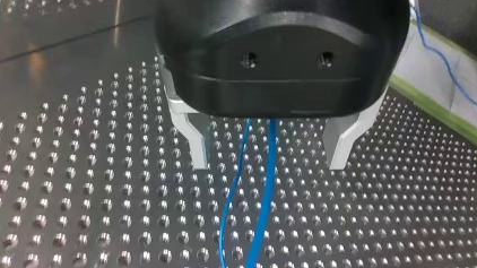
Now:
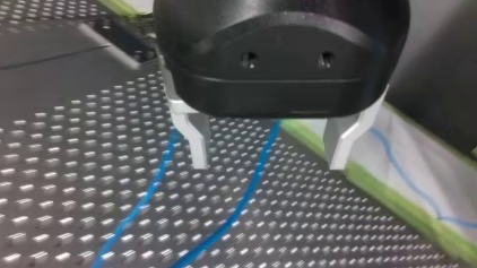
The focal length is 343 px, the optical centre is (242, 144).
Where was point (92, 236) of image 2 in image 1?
[226, 125]
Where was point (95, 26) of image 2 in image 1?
out of view
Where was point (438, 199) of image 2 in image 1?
out of view
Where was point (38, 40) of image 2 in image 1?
out of view
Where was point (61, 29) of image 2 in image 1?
out of view
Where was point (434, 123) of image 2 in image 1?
out of view
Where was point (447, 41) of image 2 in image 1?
out of view
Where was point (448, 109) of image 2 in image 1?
out of view
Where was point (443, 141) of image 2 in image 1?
out of view
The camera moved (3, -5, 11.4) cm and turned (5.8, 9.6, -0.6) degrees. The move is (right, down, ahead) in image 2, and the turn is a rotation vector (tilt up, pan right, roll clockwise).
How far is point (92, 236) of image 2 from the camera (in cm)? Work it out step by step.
Same point in image 1: (226, 125)
Lens distortion: small
Without the rotation = (226, 125) rotated by (-5.8, -9.6, 0.6) degrees = (167, 159)
Parallax in y = 159 - 236 = -77 px
Pixels from centre = 159 - 144 = 15 px
Depth = (focal length × move down - pixels from centre × move ahead) / parallax = (343 × (-5) - 15 × 11.4) / (-77) = (-1715 - 171) / (-77) = -1886 / (-77) = 24.5 cm
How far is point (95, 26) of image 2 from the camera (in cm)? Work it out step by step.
Same point in image 1: out of view, so can't triangulate
Depth ≈ 46.0 cm
